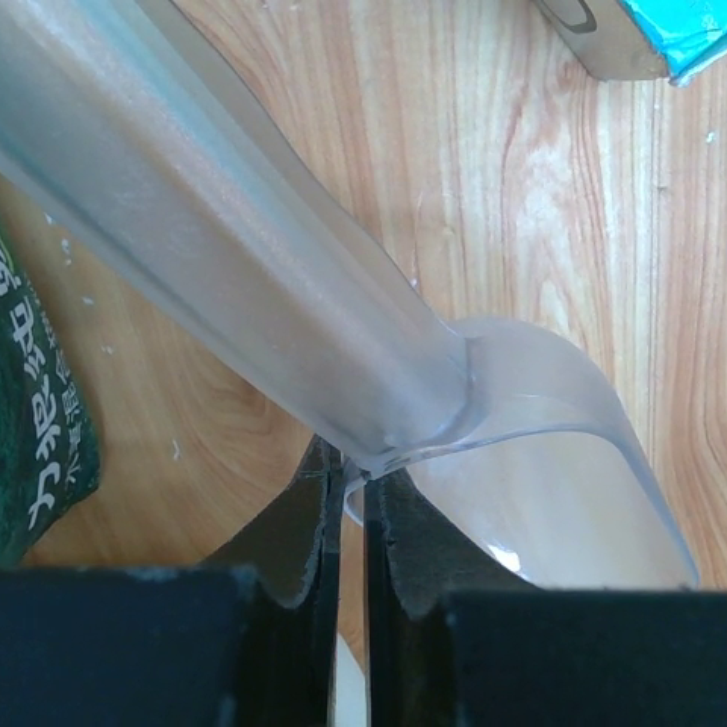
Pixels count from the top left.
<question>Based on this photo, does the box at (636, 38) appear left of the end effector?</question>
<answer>no</answer>
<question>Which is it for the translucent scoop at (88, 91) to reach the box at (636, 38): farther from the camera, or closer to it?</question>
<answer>farther</answer>
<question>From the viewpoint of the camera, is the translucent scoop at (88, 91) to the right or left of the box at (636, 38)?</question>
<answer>left</answer>
